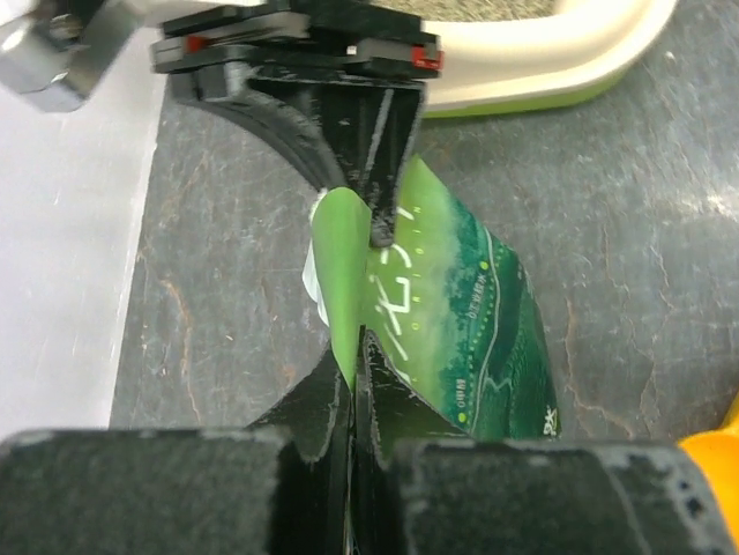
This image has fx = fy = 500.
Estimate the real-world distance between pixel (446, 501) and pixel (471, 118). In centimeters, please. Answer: Best guess: 44.9 centimeters.
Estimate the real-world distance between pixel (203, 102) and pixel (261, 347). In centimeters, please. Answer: Best guess: 36.7 centimeters.
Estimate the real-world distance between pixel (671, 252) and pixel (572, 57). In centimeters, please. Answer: Best guess: 15.5 centimeters.
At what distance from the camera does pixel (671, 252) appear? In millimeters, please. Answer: I'd estimate 357 millimeters.
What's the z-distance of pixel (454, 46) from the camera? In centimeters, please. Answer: Approximately 33.2 centimeters.
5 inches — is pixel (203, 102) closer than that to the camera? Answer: No
